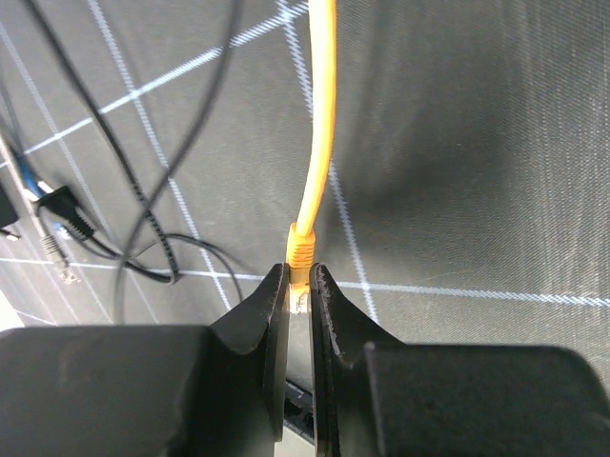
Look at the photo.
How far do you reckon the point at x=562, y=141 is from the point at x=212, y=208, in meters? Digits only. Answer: 0.154
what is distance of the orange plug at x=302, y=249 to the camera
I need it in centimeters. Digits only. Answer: 13.4
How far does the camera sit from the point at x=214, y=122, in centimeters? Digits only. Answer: 16.7
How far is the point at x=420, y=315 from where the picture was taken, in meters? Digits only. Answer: 0.152
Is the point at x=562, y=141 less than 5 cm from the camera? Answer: no
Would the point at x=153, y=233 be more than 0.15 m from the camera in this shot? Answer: yes
